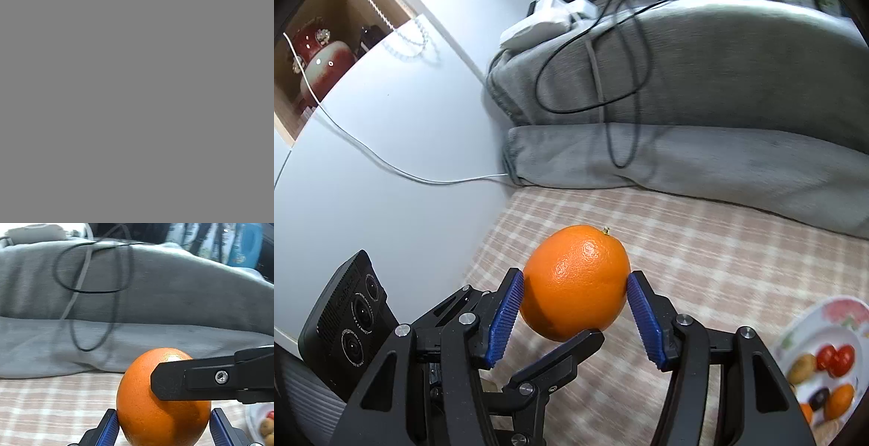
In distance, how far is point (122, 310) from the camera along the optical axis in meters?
0.315

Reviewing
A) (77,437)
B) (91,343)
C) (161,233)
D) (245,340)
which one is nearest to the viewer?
(77,437)

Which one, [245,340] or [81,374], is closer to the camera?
[81,374]

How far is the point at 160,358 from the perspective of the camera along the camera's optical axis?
10.9 centimetres

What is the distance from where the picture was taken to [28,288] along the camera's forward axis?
26.8 centimetres

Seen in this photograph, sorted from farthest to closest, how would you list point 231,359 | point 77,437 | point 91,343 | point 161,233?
point 161,233, point 91,343, point 77,437, point 231,359

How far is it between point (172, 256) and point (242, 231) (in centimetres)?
54.2

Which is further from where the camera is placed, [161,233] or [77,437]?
[161,233]

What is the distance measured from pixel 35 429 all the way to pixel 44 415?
25 millimetres

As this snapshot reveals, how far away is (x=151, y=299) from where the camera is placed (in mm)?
311

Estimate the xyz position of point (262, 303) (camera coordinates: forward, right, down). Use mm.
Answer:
(335, 267, -79)

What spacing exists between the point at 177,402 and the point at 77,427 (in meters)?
0.167

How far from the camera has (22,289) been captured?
0.266 meters

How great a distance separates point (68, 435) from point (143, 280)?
248mm

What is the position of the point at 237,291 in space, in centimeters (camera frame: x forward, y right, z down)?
(31.8, 19.0, -9.2)

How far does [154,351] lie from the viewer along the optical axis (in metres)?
0.117

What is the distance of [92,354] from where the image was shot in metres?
0.283

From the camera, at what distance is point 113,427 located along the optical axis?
97 mm

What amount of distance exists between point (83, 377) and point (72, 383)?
2.3 cm

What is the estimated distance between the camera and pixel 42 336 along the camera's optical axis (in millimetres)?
275

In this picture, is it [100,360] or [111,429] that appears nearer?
[111,429]

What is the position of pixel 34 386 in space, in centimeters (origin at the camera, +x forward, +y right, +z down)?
(24.8, -16.2, 7.1)

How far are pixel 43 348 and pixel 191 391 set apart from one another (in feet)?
0.852
